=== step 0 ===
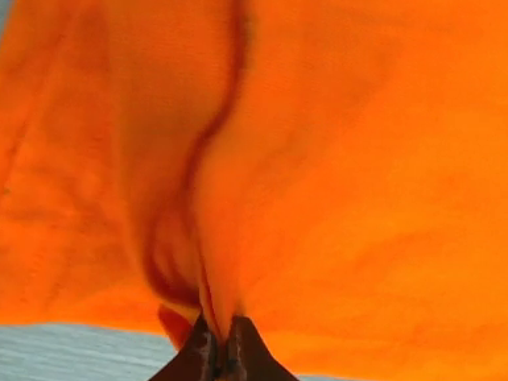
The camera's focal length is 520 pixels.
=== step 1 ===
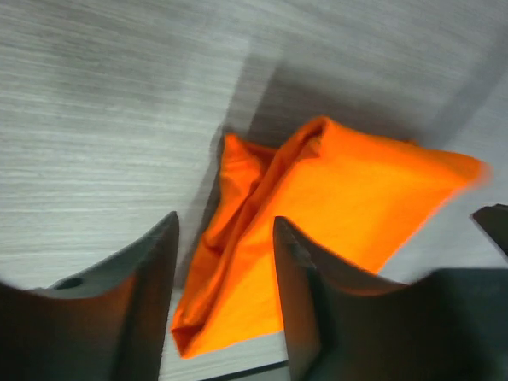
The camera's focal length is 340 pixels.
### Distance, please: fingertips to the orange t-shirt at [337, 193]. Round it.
3 inches.

